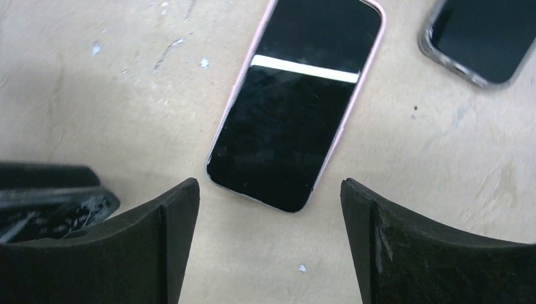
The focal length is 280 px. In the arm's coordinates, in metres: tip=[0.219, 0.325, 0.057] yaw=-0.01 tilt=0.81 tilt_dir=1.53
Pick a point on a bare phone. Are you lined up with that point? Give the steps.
Bare phone: pixel (313, 47)
Where the gripper would land, going straight down: (269, 176)
Offset right in the image ≈ 0.028 m
Offset up in the image ≈ 0.082 m
Image right, in the arm's axes = (cos(yaw), sin(yaw)) = (cos(-0.01), sin(-0.01)) = (1.000, -0.010)
Image up, in the arm's axes = (-sin(yaw), cos(yaw)) = (0.010, 1.000)
Move = offset right · image right + offset up · image up = 0.028 · (1.000, -0.010) + 0.082 · (0.010, 1.000) = (0.029, 0.082) m
New position = tip + move = (0.219, 0.325) + (0.029, 0.082) = (0.248, 0.407) m
Length of the move = √(0.029² + 0.082²) = 0.087 m
Lined up (within 0.02 m)? 0.087 ≥ 0.02, so no
